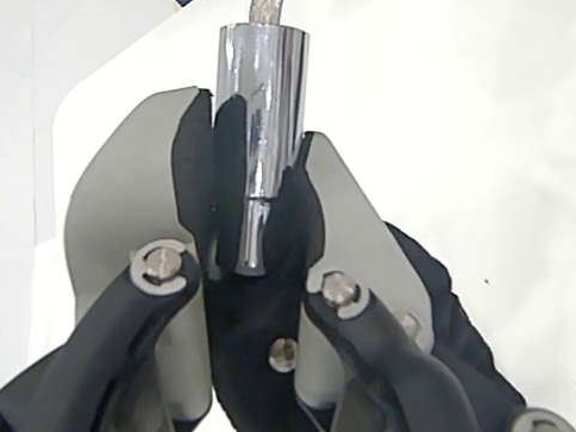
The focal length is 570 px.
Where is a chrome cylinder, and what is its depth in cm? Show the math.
Position in the image: (263, 58)
Edges: (250, 274), (264, 21)
Size in pixels = √((264 - 250)² + (274 - 21)²) = 253 px
True size ≈ 5.1 cm
Depth = focal length · true size / size in pixels = 570 · 5.1 / 253 = 11.5 cm
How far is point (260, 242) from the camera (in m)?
0.109
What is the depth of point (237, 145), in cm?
11.1
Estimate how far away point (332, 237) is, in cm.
9.9
